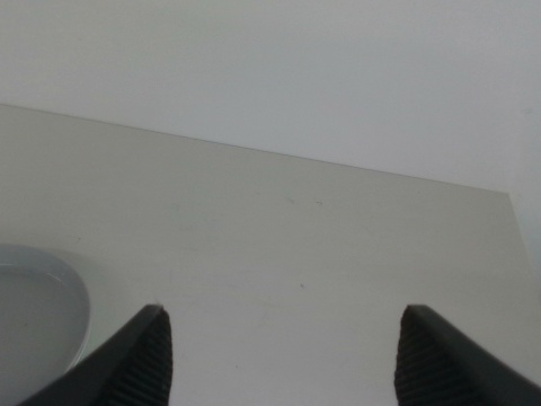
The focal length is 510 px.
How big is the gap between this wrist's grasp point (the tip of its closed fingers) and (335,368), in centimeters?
32.6

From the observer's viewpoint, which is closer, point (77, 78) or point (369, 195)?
point (369, 195)

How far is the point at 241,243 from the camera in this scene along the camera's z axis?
529mm

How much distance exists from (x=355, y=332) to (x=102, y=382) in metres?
0.396

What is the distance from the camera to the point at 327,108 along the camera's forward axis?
0.617 meters

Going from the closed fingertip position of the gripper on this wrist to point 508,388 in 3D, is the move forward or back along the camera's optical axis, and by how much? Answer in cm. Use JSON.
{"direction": "back", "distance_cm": 3.7}

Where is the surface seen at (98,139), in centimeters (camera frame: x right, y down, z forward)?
(-22.0, -8.1, 65.0)

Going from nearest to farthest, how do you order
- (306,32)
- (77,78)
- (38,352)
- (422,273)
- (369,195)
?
(38,352) → (422,273) → (306,32) → (369,195) → (77,78)

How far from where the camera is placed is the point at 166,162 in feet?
2.053

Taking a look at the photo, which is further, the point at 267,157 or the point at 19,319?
the point at 267,157

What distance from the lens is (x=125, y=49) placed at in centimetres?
61.7

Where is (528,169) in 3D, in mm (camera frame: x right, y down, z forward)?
(310, -40, 623)

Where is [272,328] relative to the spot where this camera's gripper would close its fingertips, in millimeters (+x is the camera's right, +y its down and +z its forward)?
(-3, 79, 329)

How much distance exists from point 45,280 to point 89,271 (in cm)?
3.9

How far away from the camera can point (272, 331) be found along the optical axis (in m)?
0.445

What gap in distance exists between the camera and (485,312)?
0.489 metres

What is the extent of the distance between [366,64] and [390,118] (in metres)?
0.074

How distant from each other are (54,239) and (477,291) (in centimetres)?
42.3

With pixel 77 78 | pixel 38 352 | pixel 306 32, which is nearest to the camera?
pixel 38 352

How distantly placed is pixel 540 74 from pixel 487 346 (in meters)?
0.295

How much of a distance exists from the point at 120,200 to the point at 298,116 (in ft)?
0.773

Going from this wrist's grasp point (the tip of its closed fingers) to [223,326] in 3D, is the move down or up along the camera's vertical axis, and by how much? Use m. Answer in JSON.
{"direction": "down", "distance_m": 0.076}

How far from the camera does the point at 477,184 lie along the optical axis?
2.129 ft

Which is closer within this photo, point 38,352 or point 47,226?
point 38,352

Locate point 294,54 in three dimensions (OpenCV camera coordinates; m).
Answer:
(0.028, -0.169, 0.582)

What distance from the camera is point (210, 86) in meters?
0.625

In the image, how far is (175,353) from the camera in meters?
0.419
